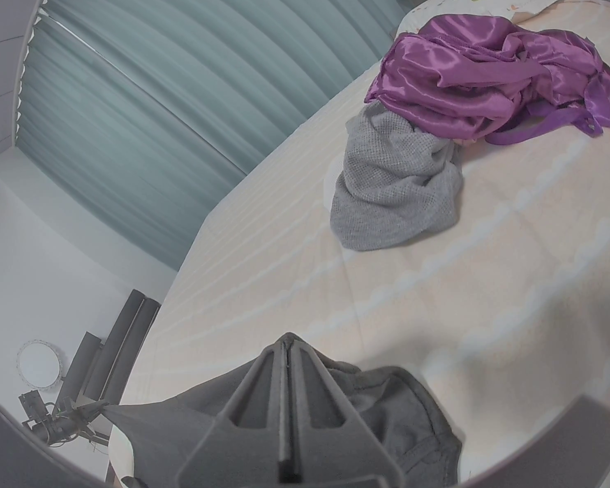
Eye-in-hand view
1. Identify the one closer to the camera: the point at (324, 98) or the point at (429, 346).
The point at (429, 346)
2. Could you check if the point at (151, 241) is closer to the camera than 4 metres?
Yes
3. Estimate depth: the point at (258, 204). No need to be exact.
0.67 metres
